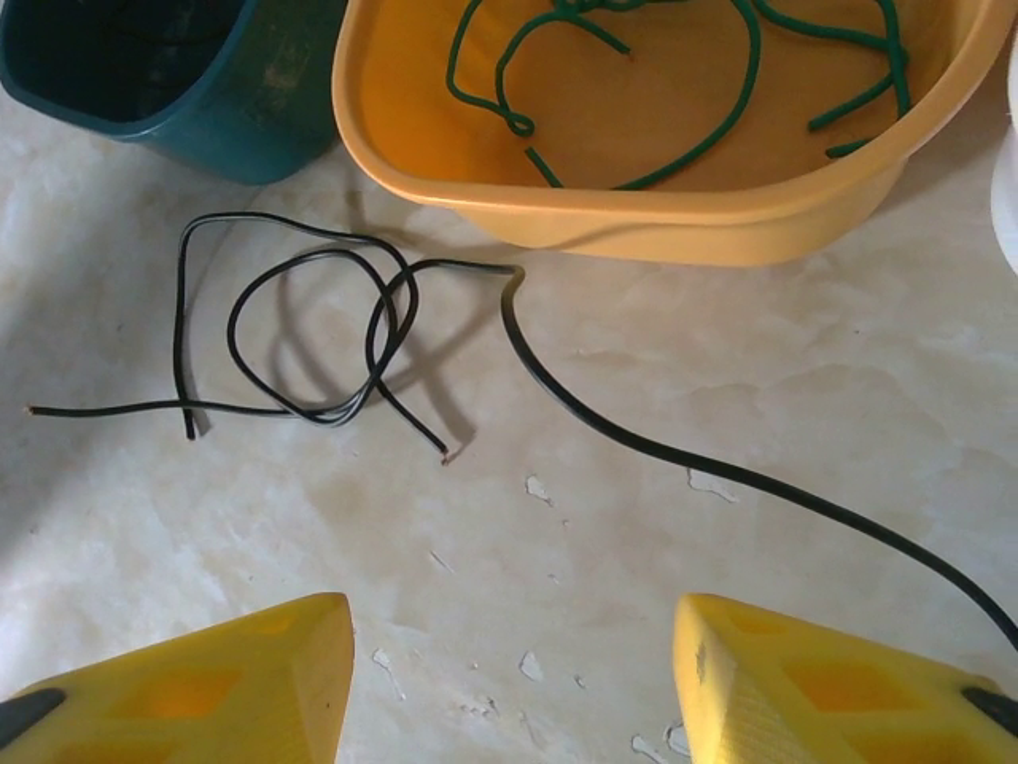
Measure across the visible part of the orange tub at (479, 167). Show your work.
Physical span: about 14.1 cm
Edge pixels: (342, 132), (936, 132)
Span in pixels = 936 - 342 = 594 px
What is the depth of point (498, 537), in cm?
20.4
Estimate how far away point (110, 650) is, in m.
0.266
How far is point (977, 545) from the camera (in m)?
0.153
